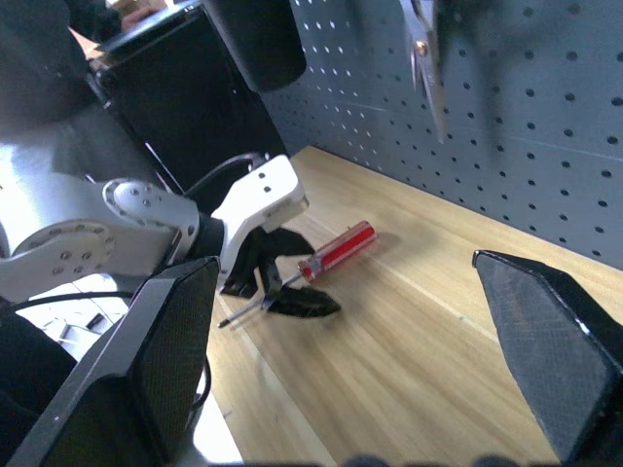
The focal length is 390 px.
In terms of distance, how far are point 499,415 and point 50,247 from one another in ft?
0.948

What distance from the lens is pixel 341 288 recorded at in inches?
14.36

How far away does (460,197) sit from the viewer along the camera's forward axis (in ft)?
1.223

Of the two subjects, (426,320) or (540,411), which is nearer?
(540,411)

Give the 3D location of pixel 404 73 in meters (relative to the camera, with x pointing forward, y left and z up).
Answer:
(0.337, -0.086, 0.144)

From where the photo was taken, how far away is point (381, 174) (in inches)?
18.45

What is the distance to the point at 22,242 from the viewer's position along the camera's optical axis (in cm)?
20.8

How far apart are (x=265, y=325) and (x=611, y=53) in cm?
32.2

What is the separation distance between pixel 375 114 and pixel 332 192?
11.3cm

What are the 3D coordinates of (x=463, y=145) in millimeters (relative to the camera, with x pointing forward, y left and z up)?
(332, -136, 79)

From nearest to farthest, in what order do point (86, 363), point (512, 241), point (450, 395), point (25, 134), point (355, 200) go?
point (86, 363) → point (450, 395) → point (512, 241) → point (355, 200) → point (25, 134)

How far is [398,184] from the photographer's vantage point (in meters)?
0.443

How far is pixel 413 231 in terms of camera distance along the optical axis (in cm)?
38.1

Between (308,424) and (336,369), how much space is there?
47 mm

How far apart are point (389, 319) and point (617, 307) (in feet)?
0.511

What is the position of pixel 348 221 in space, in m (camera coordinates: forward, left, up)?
(0.429, -0.046, 0.016)

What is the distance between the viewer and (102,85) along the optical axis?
66.5 cm

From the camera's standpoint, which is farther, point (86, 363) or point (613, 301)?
point (613, 301)

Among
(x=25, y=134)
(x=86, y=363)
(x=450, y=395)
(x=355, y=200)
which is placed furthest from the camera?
(x=25, y=134)

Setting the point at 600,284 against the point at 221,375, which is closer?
the point at 600,284

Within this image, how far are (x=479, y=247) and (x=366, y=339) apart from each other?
12.8cm

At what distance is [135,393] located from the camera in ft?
0.203

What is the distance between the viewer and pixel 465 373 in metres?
0.263
